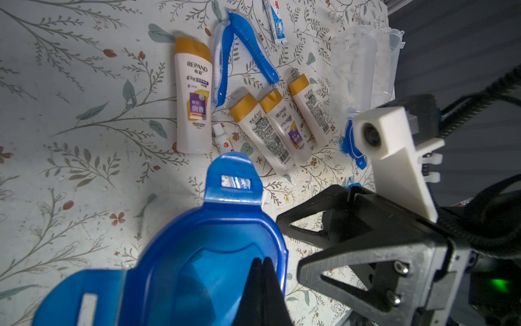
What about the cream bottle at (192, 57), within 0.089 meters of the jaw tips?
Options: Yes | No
No
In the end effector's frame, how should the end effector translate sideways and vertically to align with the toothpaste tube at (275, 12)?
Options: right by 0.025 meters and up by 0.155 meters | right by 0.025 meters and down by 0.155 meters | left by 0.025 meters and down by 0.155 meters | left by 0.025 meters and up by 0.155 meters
right by 0.025 meters and up by 0.155 meters
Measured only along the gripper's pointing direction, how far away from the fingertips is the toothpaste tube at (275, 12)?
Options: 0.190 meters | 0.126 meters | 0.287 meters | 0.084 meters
0.287 meters
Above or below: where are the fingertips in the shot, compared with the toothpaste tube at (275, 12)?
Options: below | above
below
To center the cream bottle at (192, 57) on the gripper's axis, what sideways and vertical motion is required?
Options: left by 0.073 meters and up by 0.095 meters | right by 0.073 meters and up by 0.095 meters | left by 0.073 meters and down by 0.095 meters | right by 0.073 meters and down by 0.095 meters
left by 0.073 meters and up by 0.095 meters
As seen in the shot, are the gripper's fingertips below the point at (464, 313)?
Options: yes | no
no
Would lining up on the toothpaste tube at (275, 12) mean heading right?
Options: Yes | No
Yes
